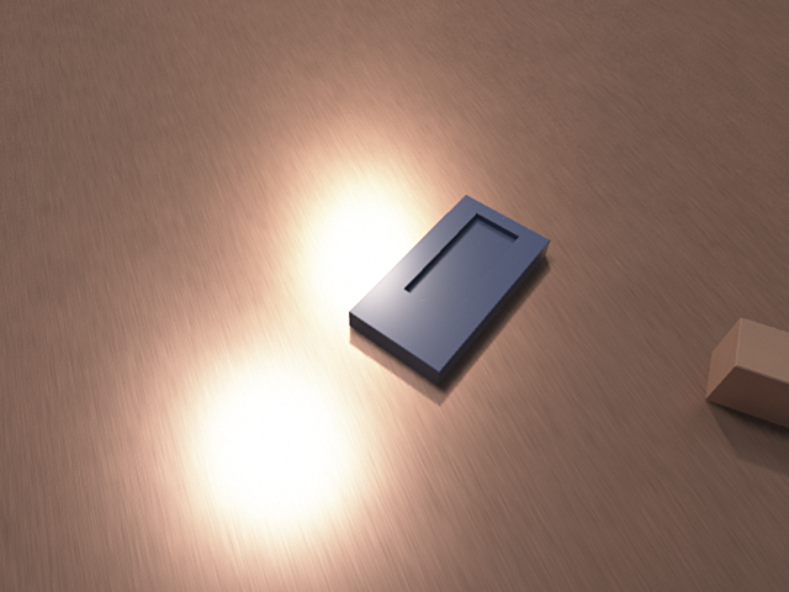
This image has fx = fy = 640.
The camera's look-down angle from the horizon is 54°.
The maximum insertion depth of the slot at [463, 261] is 6 millimetres.
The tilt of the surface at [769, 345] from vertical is 90°.
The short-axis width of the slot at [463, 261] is 38 millimetres.
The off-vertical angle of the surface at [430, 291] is 90°.
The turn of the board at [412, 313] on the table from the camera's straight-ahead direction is 36°.
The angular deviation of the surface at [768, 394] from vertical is 0°.
